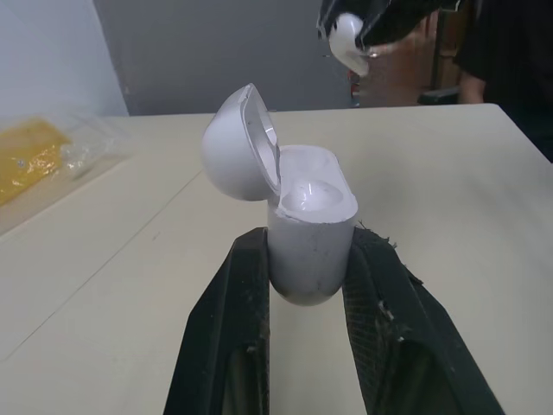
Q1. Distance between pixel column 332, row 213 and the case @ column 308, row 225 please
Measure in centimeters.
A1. My estimate is 0.6 cm.

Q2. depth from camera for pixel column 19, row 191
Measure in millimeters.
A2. I'd estimate 408 mm.

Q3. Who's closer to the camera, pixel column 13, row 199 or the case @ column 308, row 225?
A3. Should be the case @ column 308, row 225.

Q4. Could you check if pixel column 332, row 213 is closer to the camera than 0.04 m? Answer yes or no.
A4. no

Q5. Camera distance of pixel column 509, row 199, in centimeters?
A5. Close to 31.9 cm.

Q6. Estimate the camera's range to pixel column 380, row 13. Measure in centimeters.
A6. Roughly 12.6 cm.

